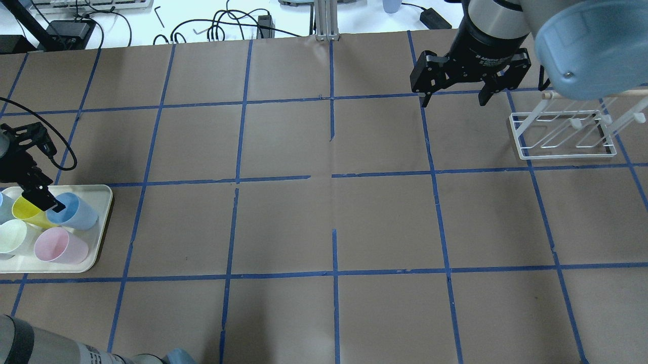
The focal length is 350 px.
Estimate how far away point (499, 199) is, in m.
0.835
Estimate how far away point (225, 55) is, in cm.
107.4
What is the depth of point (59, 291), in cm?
80.3
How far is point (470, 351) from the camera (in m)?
0.712
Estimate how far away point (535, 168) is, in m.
0.865
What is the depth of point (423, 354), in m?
0.709
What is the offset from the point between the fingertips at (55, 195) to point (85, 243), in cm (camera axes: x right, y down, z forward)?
6.1, 11.1, 1.2
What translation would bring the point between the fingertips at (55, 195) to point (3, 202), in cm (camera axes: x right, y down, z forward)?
-13.1, 1.7, 1.5
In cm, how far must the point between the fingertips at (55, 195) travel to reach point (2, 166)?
15.3
